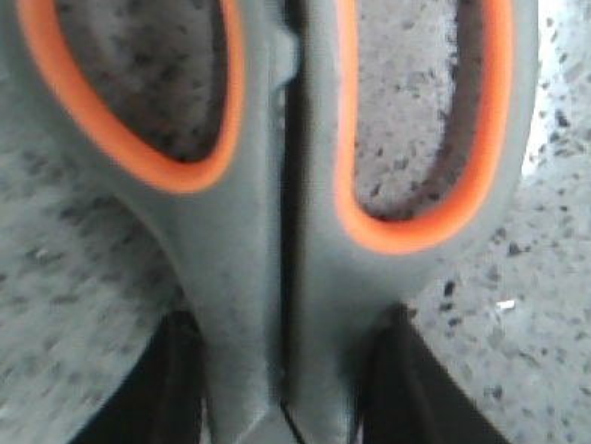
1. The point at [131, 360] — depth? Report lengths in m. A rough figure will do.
About 0.14 m
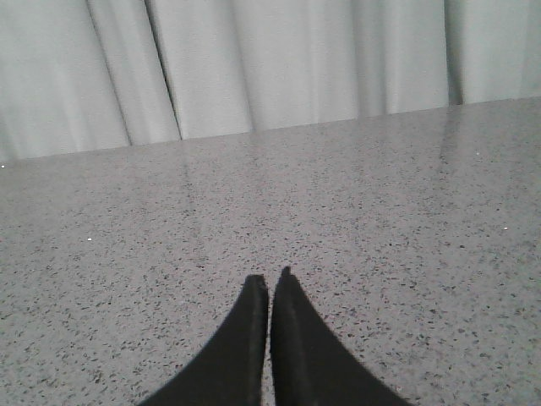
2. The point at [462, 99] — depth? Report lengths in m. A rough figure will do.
About 0.63 m
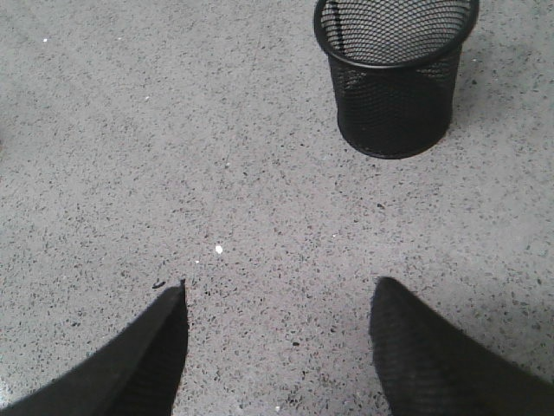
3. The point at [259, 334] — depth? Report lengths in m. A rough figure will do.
About 0.27 m
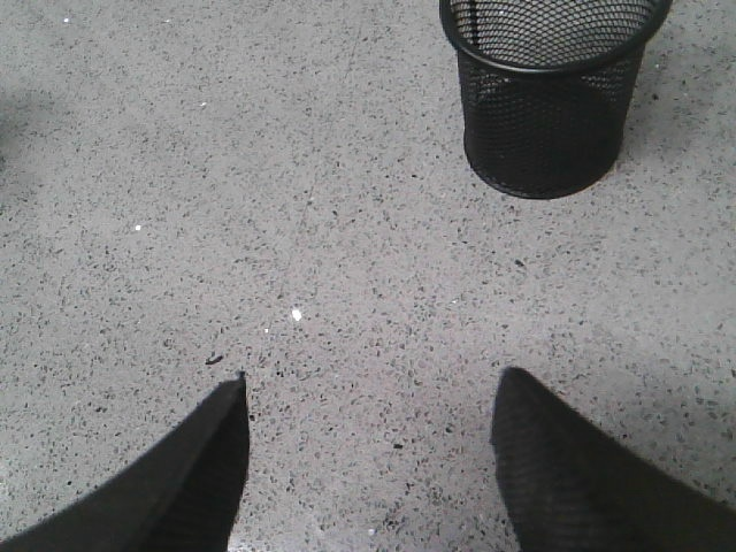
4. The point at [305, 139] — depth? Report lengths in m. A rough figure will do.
About 0.35 m
